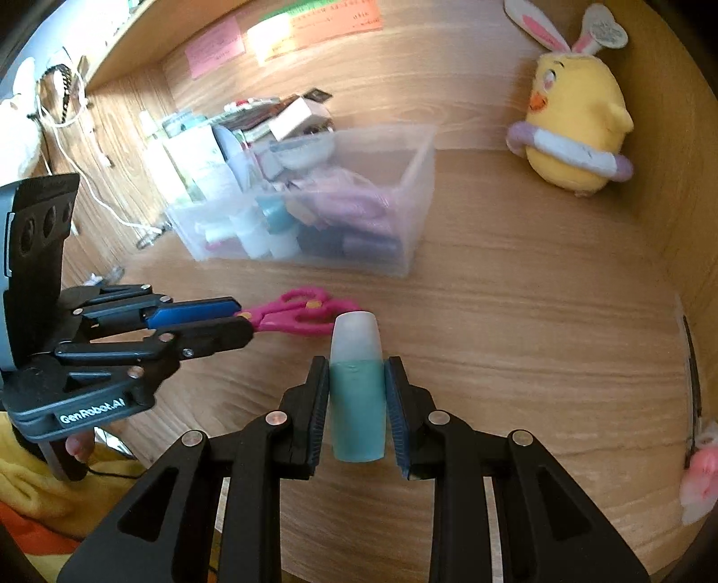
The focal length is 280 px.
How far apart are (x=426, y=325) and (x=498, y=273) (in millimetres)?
71

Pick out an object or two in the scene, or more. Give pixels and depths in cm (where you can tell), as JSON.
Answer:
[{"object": "scissors", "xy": [300, 311], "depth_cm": 16.3}, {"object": "frosted cap", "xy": [356, 338], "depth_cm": 12.5}, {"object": "bin", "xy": [417, 210]}]

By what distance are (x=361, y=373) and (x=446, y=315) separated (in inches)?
3.24

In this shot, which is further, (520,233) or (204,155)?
(204,155)

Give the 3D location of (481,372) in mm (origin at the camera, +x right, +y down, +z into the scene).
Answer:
(70, 41, 137)

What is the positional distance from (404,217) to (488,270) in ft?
0.257

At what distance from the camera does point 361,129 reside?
0.860ft

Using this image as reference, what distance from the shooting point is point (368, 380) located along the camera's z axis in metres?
0.111

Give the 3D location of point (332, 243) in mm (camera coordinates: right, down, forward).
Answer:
(-16, -41, 202)

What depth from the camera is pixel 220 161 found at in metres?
0.336

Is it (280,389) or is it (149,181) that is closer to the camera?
(280,389)

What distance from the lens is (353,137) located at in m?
0.272

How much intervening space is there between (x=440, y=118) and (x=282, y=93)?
266 millimetres

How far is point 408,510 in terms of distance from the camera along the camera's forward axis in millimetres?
97

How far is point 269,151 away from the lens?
320 millimetres

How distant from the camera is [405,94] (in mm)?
325

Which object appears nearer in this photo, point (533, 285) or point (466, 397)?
point (466, 397)

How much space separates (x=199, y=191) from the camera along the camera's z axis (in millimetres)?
273
